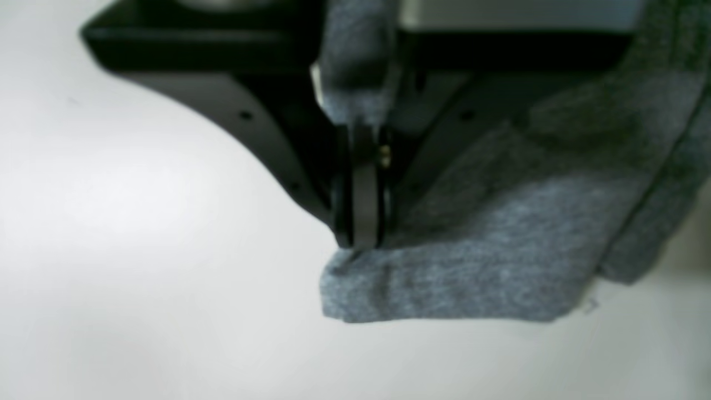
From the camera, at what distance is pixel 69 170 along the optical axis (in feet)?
0.351

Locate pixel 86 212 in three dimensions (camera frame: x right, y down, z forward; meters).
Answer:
(-0.094, 0.004, 0.106)

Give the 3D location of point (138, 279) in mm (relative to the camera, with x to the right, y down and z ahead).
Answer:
(-75, 27, 104)

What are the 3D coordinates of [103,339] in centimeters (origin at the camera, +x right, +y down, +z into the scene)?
(-8.5, 4.7, 10.1)

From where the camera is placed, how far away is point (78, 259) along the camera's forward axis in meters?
0.104

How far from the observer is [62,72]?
0.111m

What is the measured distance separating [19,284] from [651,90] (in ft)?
0.750

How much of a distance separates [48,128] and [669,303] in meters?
0.236

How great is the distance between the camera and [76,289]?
0.337ft

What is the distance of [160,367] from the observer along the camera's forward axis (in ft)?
0.332

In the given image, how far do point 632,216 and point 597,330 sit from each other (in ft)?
0.136

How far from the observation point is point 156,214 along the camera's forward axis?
0.106 meters

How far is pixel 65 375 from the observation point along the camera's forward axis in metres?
0.099

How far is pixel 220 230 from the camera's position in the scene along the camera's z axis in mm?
107

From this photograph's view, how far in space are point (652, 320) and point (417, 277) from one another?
8.6cm

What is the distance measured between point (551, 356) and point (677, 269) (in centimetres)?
5.9

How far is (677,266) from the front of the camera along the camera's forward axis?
0.109m

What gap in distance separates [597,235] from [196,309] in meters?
0.138
